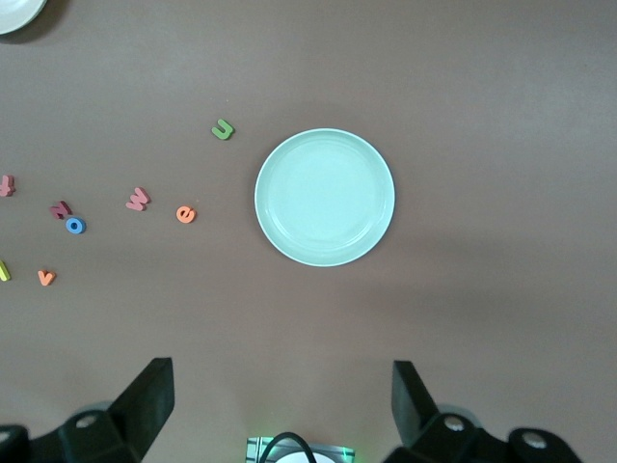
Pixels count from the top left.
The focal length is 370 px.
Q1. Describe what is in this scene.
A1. A pale turquoise plate sits on a plain grey-brown surface, with small colourful letters scattered to its left. Part of a white dish shows in the top left corner. Black mechanical parts and a green and white object with a dark cable are at the bottom edge.

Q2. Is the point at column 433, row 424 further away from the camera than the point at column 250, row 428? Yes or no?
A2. No

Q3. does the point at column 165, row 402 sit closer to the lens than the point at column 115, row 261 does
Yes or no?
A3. Yes

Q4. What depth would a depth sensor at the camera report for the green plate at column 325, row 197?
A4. It's roughly 54.7 cm from the lens.

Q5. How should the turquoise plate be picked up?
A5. Grip it gently by the rim and keep it level as you lift.

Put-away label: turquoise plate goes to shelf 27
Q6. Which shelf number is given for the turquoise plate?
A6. Shelf 27

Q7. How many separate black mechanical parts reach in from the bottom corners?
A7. Two

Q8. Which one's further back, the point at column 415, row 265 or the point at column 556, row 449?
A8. It would be the point at column 415, row 265.

